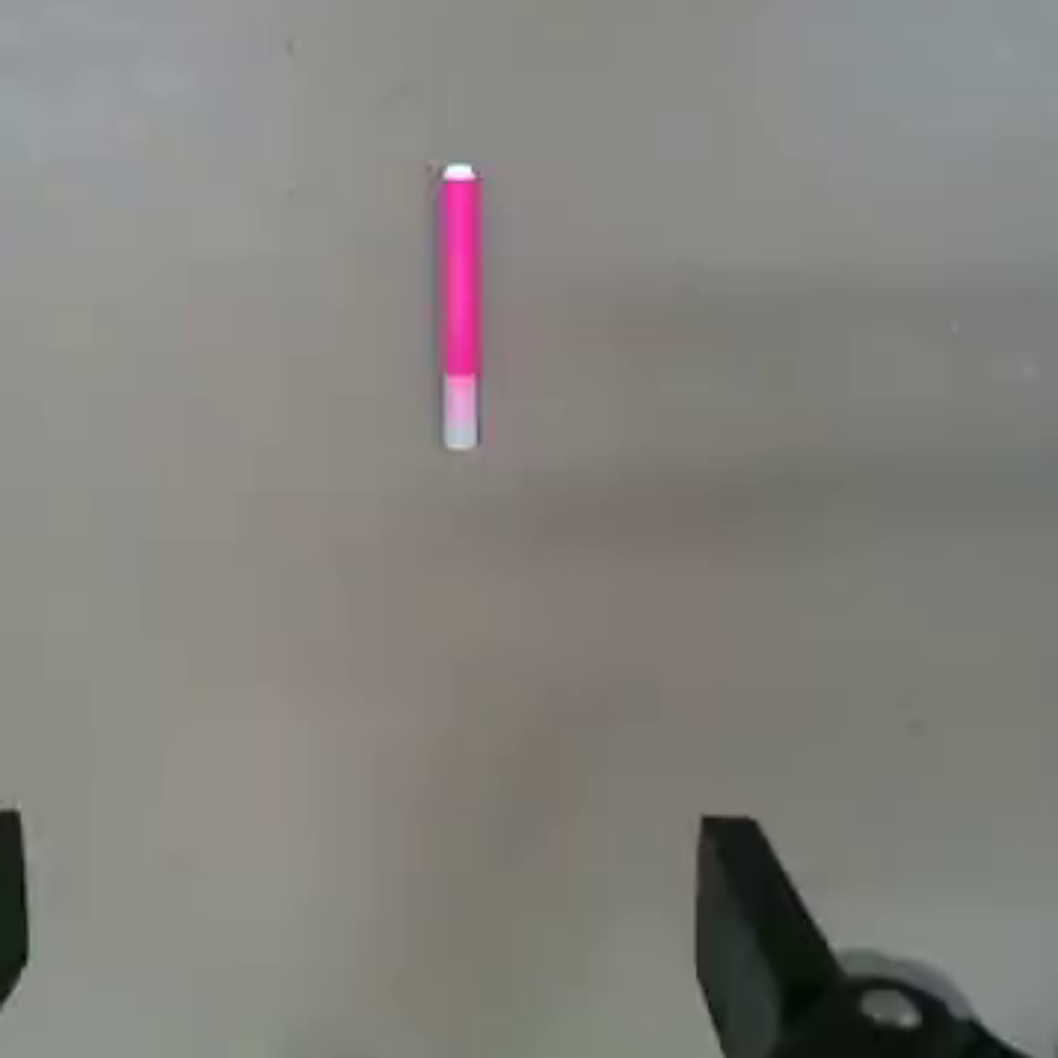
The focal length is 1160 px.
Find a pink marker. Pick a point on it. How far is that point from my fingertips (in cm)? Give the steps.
Where the fingertips would meet: pixel (368, 834), depth ≈ 15.6 cm
Pink marker: pixel (460, 268), depth ≈ 53.5 cm
Ahead = object depth - fingertip depth = 53.5 - 15.6 = 37.9 cm
Right of the fingertips ≈ 2.3 cm
Down from the fingertips ≈ -14.0 cm
Distance = sqrt(ahead^2 + right^2 + down^2) = sqrt(37.9^2 + 2.3^2 + (-14.0)^2) = 40.5 cm
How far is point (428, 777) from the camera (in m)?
0.608
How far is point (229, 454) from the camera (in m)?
0.564
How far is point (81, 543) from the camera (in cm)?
57.2
